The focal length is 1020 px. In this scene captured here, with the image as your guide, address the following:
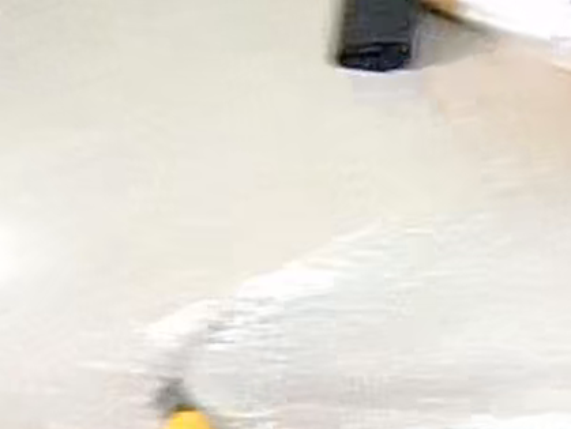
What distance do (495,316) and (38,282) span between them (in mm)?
338

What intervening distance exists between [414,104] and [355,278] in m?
0.149

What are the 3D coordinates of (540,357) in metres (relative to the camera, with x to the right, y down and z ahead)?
(0.176, 0.099, 0.699)

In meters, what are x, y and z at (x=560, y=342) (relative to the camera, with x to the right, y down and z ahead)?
(0.191, 0.089, 0.702)

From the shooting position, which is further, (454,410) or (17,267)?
(17,267)

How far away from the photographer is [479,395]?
68.8cm

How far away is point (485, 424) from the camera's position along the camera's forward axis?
0.677 meters

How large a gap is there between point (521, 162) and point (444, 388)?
182mm

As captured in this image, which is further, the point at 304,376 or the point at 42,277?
the point at 42,277

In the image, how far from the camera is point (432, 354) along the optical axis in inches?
27.67

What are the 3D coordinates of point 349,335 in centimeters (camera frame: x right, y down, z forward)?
(4.5, 8.5, 70.5)

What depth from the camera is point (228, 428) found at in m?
0.655

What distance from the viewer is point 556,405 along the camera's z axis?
0.680m

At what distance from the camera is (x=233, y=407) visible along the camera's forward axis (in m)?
0.663

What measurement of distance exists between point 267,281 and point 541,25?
0.916 feet

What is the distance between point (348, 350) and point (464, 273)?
0.104 meters

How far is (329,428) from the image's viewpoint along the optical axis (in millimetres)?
666

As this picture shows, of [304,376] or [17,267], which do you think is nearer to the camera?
[304,376]

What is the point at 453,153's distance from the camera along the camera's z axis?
76.2 centimetres

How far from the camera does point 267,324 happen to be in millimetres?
704

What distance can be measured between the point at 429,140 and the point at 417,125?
0.016m
